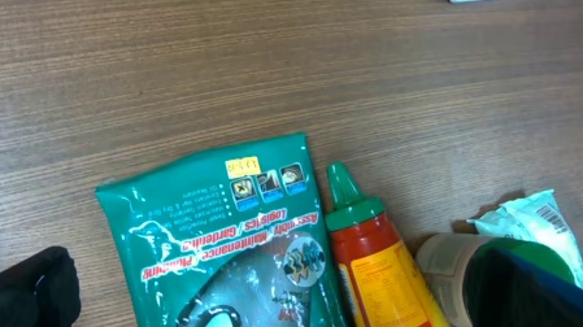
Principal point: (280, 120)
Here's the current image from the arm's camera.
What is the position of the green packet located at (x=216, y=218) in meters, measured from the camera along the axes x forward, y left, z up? [0.263, 0.039, -0.061]
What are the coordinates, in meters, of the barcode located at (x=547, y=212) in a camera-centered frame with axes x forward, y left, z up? [0.353, -0.226, -0.078]
